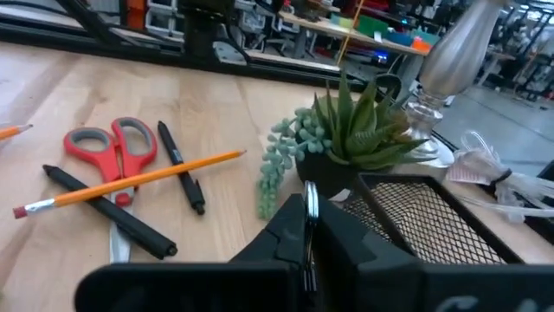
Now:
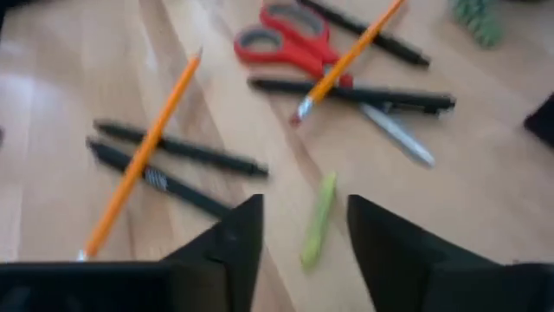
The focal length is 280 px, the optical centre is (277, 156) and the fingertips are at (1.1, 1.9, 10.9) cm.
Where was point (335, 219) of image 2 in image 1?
out of view
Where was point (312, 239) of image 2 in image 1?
out of view
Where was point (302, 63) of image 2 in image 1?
[101, 171]
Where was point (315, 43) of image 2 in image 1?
[127, 161]
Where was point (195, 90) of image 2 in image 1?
out of view
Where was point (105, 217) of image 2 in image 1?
out of view
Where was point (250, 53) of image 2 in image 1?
[71, 146]
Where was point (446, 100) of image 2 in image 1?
[164, 249]
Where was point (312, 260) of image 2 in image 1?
out of view
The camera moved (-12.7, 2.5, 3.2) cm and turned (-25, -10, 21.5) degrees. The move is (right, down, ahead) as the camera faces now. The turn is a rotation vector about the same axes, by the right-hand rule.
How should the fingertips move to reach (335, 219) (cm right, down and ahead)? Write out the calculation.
Same point in image 1: out of view, so can't triangulate
Estimated depth: about 15.4 cm
Right of the camera = (x - centre x) * depth / focal length = (335 - 277) * 15.4 / 280 = 3.2 cm
Down from the camera = (y - centre y) * depth / focal length = (219 - 156) * 15.4 / 280 = 3.5 cm
From the fingertips = (right, down, depth) - fingertips = (3.2, 3.5, 15.4) - (1.1, 1.9, 10.9) = (2.1, 1.6, 4.5) cm
Would closing now pinch that exact spot? no
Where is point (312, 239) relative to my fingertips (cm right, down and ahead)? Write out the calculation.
Same point in image 1: out of view, so can't triangulate
Estimated depth: about 13.0 cm
Right of the camera = (x - centre x) * depth / focal length = (312 - 277) * 13.0 / 280 = 1.6 cm
Down from the camera = (y - centre y) * depth / focal length = (239 - 156) * 13.0 / 280 = 3.9 cm
From the fingertips = (right, down, depth) - fingertips = (1.6, 3.9, 13.0) - (1.1, 1.9, 10.9) = (0.5, 2.0, 2.1) cm
Would closing now pinch that exact spot? no
